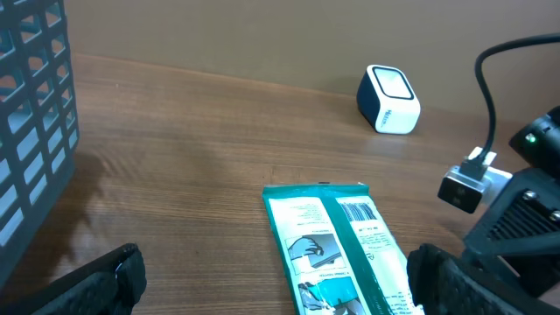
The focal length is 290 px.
Suppose the white barcode scanner and the package traded spots. Would the white barcode scanner then be nearer the camera than the package? Return JSON.
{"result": "yes"}
With depth measured from the camera, does `depth(the package) > depth(the white barcode scanner)` hold? Return JSON.
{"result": "no"}
To drag the grey plastic basket near [39, 134] away from the centre of the photo, which way should it be pulled, left or right? Return JSON.
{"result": "left"}
To fix the centring error on the grey plastic basket near [39, 134], should the camera be rotated left or right? Return JSON.
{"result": "left"}
